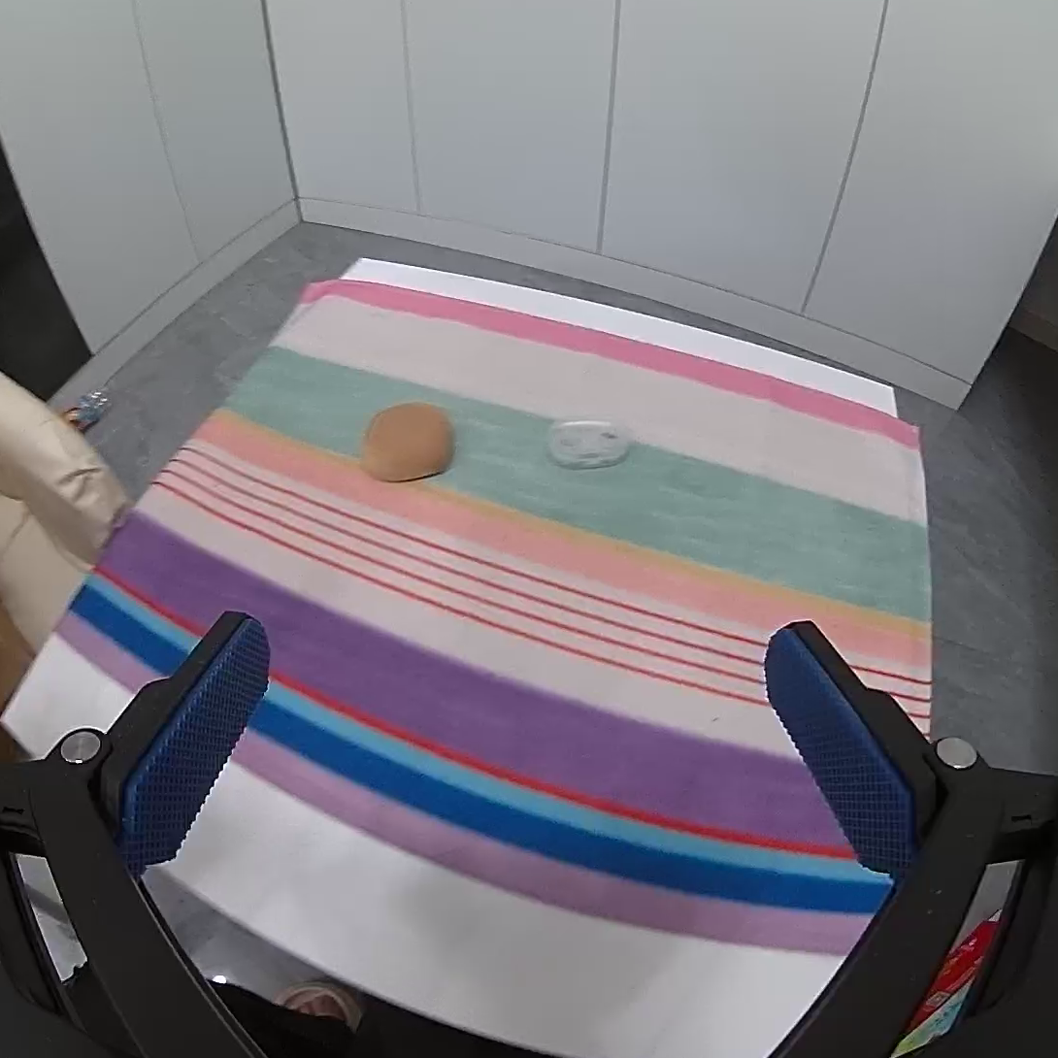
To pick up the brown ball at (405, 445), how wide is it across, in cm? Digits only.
6.6
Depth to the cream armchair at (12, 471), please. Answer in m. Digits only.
0.382
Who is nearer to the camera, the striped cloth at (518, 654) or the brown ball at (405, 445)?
striped cloth
